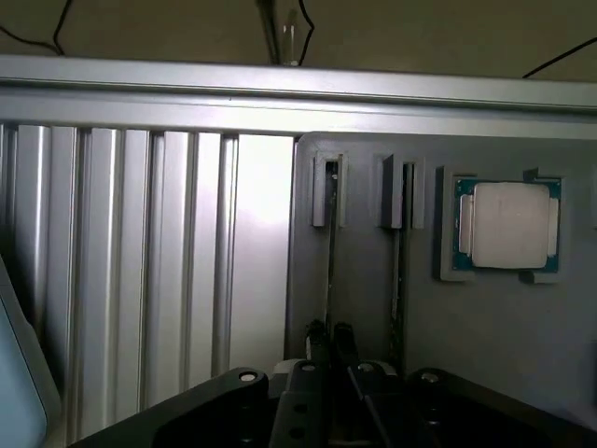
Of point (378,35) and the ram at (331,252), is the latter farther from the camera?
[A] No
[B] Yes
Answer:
A
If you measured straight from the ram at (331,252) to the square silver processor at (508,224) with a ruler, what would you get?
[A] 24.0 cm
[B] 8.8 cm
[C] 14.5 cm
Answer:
B
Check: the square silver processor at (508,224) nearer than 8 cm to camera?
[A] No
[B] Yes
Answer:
A
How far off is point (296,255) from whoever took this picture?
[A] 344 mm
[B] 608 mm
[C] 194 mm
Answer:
C
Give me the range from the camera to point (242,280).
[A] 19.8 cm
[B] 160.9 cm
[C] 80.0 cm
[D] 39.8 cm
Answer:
A
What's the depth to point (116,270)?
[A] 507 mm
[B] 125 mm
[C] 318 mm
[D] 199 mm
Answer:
D
